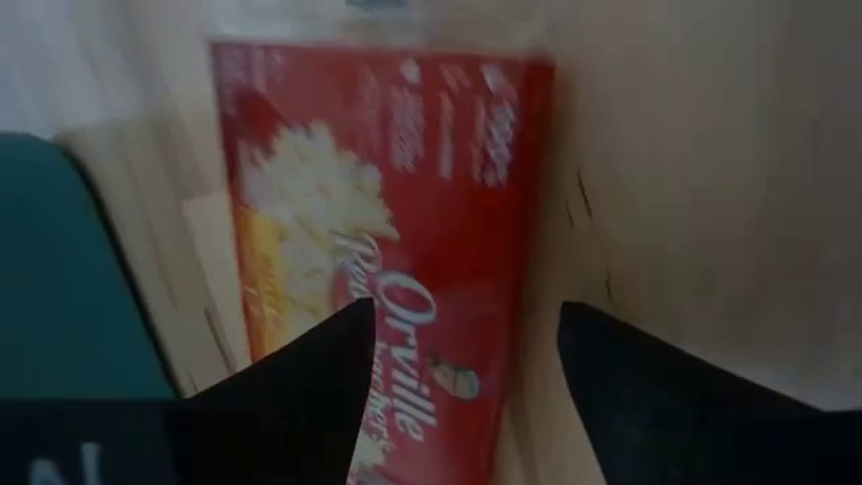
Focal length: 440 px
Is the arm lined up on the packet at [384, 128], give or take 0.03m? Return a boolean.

False

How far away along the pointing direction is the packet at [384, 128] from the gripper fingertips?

1.0cm

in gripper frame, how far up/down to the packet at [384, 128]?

Up by 4.6cm

